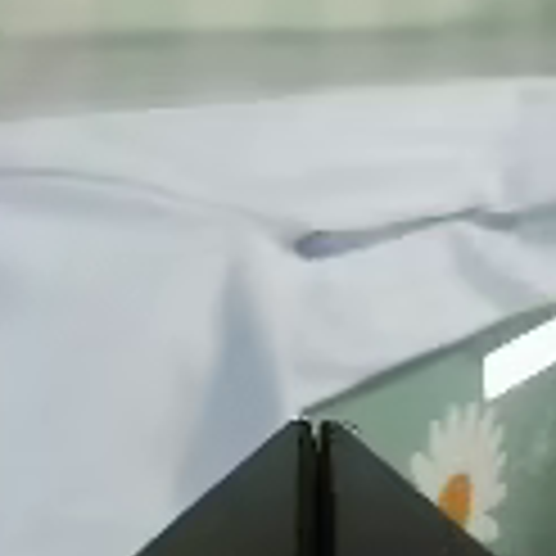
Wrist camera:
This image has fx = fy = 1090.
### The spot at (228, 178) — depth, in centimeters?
39.9 cm

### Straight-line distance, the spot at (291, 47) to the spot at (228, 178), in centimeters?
5.9 cm

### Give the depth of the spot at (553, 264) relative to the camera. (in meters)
0.618 m

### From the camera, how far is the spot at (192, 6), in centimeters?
37.2 cm

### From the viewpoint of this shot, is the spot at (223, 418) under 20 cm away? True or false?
false

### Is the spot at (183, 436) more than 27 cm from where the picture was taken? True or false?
true

